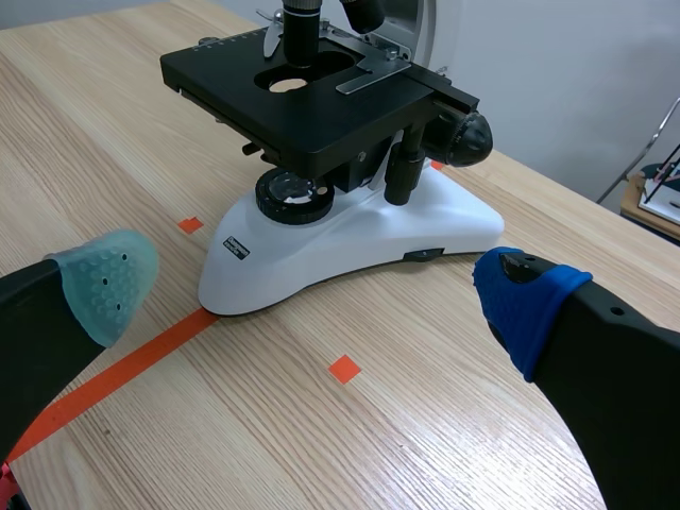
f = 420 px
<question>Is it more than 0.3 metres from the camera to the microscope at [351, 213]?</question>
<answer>yep</answer>
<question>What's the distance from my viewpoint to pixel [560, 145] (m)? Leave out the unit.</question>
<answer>1.327</answer>
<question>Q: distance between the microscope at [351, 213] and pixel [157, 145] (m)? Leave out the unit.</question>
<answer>0.291</answer>
